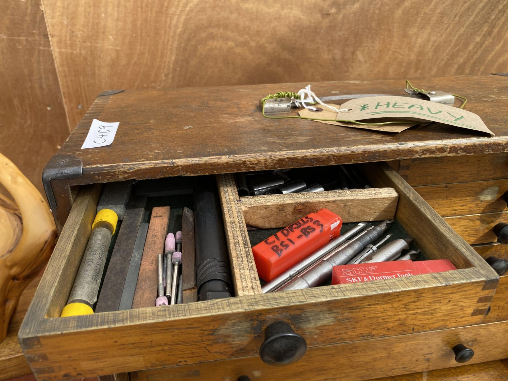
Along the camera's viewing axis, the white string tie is 39.4 centimeters out.
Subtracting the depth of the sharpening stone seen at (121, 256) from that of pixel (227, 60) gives 22.0 centimeters.
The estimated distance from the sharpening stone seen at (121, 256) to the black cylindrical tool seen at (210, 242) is 4.9 centimeters.
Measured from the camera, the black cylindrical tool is 29.9 centimeters away.
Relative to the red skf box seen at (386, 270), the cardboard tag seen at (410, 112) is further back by 6.5 centimeters.
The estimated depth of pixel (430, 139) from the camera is 32.2 centimeters.
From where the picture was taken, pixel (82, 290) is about 26.5 centimeters away.
